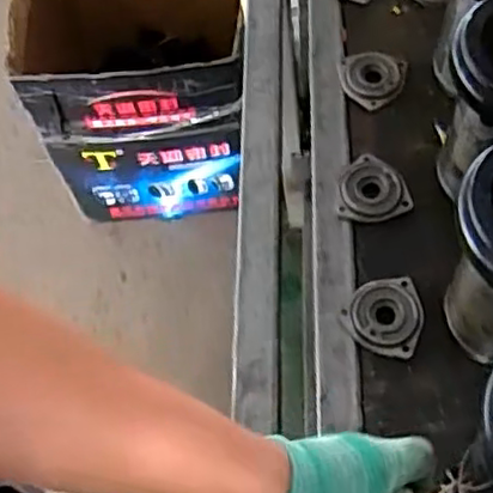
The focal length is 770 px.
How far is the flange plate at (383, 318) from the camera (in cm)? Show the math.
Endpoints: (403, 276), (403, 361)
Real size ≈ 7.0 cm
Size in the image = 361 - 276 = 85 px
Depth = focal length * real size / size in the image = 770 * 7.0 / 85 = 63.4 cm
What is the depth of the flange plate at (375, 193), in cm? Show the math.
Endpoints: (338, 196), (411, 196)
Real size ≈ 6.7 cm
Size in the image = 411 - 338 = 73 px
Depth = focal length * real size / size in the image = 770 * 6.7 / 73 = 70.7 cm
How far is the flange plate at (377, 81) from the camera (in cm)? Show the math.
Endpoints: (339, 78), (406, 78)
Real size ≈ 6.7 cm
Size in the image = 406 - 339 = 67 px
Depth = focal length * real size / size in the image = 770 * 6.7 / 67 = 77.0 cm
